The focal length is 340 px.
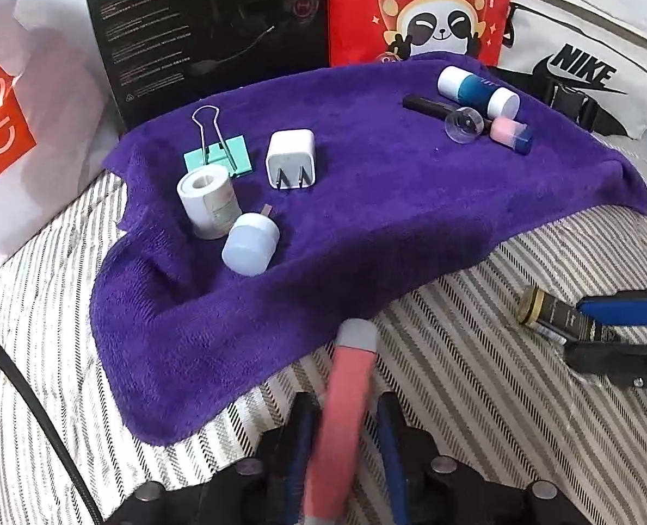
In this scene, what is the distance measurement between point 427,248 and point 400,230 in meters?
0.02

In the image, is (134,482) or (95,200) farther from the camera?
(95,200)

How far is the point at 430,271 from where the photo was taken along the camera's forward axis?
0.14m

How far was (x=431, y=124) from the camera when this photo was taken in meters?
0.25

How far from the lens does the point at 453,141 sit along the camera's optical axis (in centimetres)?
23.3

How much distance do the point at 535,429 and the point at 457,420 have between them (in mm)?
36

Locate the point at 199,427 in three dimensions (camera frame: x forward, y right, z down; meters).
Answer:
(0.114, -0.051, 0.063)

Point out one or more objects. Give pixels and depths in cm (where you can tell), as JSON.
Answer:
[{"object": "red panda bag", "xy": [421, 0]}, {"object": "white plug adapter", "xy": [291, 161], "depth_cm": 18.5}, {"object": "pale blue capped cylinder", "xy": [250, 245], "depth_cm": 14.5}, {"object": "purple towel", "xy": [405, 212]}, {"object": "black pen", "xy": [432, 106], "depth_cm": 25.6}, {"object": "blue-and-white bottle", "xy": [479, 90], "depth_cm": 25.2}]

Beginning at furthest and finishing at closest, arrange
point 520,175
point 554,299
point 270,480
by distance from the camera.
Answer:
1. point 520,175
2. point 554,299
3. point 270,480

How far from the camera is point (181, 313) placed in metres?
0.10

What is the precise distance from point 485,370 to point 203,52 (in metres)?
0.32

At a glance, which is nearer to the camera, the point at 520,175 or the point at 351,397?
the point at 351,397

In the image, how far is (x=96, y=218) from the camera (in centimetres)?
21.7

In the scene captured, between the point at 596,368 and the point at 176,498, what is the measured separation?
166 millimetres

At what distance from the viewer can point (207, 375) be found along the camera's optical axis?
11.3cm

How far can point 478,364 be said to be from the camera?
4.94 inches

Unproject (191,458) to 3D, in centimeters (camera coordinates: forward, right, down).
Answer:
(10.8, -5.4, 7.5)

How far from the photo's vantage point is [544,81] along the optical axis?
30.4cm
